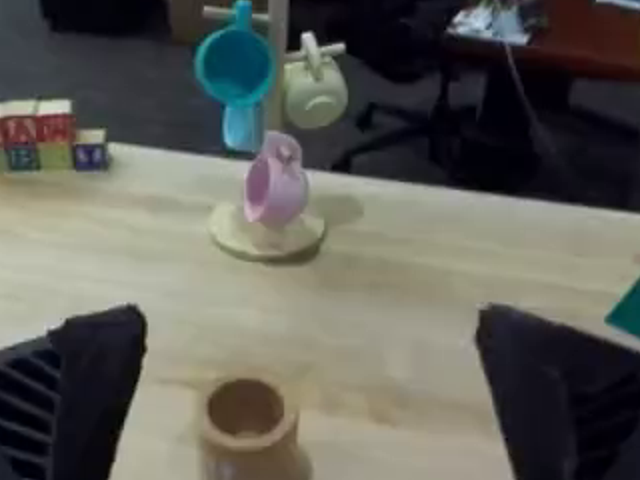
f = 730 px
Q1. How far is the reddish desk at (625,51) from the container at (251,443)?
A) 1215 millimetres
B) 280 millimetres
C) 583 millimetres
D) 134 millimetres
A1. A) 1215 millimetres

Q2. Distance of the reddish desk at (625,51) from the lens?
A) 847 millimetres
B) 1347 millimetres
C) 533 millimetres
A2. B) 1347 millimetres

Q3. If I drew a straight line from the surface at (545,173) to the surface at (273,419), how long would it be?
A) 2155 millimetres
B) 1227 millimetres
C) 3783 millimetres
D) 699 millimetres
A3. A) 2155 millimetres

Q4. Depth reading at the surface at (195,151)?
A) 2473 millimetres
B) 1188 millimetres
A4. A) 2473 millimetres

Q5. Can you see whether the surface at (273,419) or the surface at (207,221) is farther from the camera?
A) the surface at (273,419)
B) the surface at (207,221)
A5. B) the surface at (207,221)

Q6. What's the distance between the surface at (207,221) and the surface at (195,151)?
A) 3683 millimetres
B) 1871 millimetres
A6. B) 1871 millimetres

